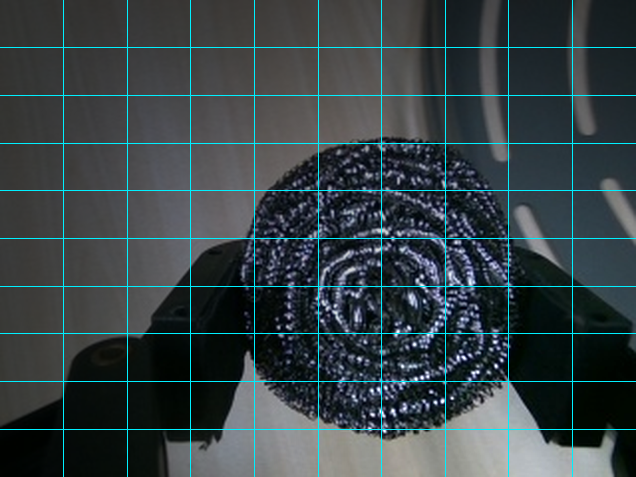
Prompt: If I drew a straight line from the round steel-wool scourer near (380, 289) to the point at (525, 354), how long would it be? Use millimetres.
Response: 34

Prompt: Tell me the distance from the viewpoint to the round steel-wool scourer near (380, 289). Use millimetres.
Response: 64

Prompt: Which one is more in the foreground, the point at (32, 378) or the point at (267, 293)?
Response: point at (267, 293)

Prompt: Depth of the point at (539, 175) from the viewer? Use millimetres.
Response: 191

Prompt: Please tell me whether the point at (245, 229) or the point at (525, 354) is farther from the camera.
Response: point at (245, 229)

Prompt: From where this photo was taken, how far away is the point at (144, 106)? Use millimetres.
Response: 206

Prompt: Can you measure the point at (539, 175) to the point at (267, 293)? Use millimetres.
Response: 165

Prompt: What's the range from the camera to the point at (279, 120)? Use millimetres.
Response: 201

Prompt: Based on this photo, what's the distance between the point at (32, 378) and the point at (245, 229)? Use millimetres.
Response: 120

